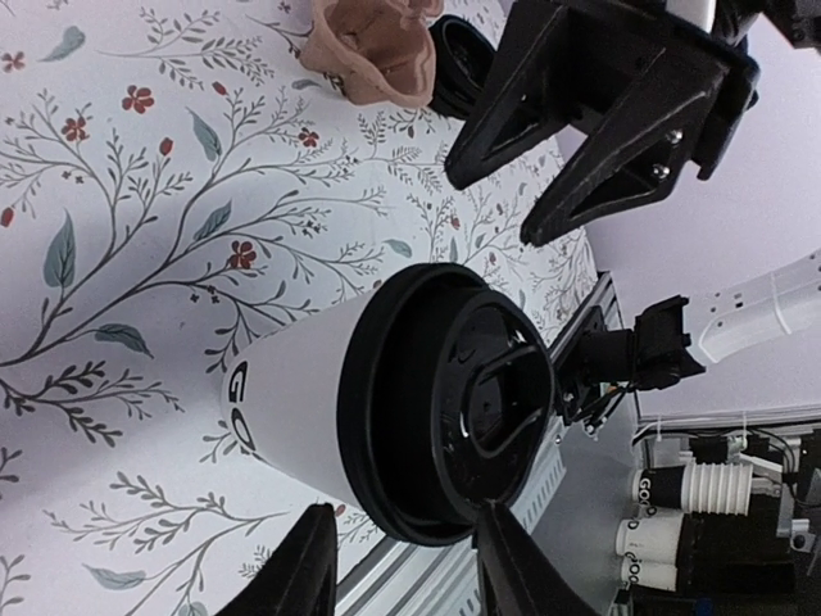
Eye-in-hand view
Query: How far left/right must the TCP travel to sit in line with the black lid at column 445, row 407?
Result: right 9 millimetres
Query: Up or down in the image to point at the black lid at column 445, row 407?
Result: up
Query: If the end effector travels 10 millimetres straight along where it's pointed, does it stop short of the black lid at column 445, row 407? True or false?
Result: true
